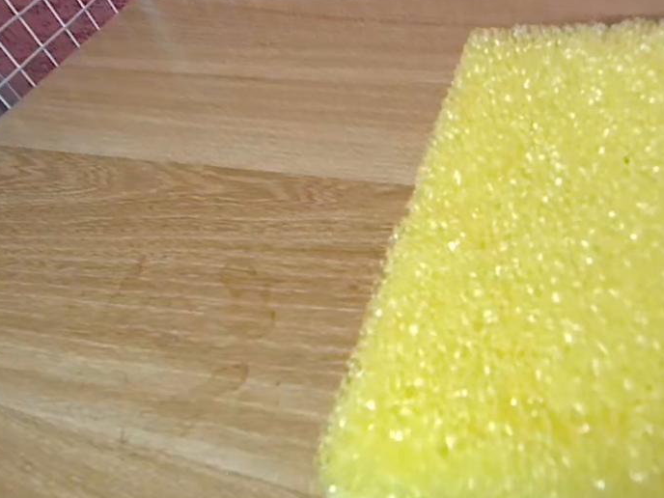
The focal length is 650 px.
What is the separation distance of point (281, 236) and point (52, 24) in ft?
1.84

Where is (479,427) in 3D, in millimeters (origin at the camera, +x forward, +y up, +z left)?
(97, -25, -23)

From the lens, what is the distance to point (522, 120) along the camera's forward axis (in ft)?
0.44

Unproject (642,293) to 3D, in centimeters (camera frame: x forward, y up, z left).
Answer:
(9.8, -0.7, -5.1)

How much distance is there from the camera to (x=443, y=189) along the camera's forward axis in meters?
0.13

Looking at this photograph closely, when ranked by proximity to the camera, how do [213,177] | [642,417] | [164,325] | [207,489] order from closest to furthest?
[642,417], [207,489], [164,325], [213,177]

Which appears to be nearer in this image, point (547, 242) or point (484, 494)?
point (484, 494)

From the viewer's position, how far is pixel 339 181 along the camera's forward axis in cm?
18.2

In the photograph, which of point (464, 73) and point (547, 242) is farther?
point (464, 73)

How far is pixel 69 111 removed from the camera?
0.26m

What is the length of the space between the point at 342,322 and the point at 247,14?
15.8cm

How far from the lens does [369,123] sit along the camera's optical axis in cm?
19.5

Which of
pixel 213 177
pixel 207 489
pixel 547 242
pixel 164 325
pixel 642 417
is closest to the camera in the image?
pixel 642 417

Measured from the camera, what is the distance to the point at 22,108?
274 millimetres

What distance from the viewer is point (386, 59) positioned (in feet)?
0.71

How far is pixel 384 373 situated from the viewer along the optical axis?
10.9cm

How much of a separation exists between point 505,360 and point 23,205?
0.18 meters

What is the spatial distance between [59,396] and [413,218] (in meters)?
0.09

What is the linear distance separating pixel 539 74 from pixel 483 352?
0.229 ft

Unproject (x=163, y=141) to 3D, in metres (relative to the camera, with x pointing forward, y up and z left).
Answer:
(0.226, 0.032, 0.050)

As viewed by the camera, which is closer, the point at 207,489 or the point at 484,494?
the point at 484,494

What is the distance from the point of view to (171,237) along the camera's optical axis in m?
0.19
